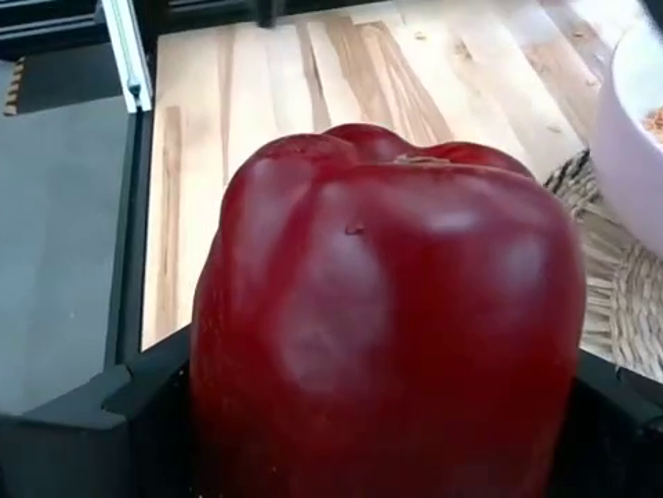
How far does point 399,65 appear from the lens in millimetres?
391

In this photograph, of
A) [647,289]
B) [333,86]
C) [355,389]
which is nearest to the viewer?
[355,389]

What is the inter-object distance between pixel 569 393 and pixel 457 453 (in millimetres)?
24

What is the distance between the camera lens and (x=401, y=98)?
14.46 inches

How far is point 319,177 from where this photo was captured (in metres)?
0.07

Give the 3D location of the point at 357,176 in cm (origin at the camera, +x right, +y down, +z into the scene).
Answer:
(0.4, -1.0, 6.4)

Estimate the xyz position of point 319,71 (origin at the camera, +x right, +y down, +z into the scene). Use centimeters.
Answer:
(-1.0, -15.5, 39.0)

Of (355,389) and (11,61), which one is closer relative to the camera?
(355,389)

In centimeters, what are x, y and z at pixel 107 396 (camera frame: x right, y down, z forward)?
(-3.2, 2.1, 6.2)

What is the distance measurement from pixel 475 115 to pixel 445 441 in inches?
13.17

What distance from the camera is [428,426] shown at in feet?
0.20

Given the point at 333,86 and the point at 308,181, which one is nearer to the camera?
the point at 308,181

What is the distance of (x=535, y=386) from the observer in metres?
0.06

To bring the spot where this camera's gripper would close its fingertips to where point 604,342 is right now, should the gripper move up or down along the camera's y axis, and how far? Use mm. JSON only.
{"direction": "down", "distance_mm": 32}

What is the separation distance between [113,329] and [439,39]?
0.36m

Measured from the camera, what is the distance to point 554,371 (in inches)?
2.55

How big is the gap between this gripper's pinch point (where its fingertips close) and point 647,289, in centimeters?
23.5

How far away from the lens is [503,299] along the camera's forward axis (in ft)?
0.19

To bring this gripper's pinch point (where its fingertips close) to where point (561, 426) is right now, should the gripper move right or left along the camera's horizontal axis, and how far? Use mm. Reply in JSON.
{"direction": "right", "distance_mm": 31}

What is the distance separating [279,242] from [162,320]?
230 mm

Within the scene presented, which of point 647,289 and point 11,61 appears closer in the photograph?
point 647,289

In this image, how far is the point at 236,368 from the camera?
64 mm

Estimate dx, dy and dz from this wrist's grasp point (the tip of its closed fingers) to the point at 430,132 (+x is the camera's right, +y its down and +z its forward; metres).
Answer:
(0.068, -0.108, 0.236)

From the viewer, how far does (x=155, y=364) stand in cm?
7.3

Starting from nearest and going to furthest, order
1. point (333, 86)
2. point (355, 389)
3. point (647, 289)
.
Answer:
point (355, 389) → point (647, 289) → point (333, 86)

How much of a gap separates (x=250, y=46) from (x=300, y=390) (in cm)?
41.7

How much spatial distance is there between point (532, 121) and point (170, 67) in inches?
12.32
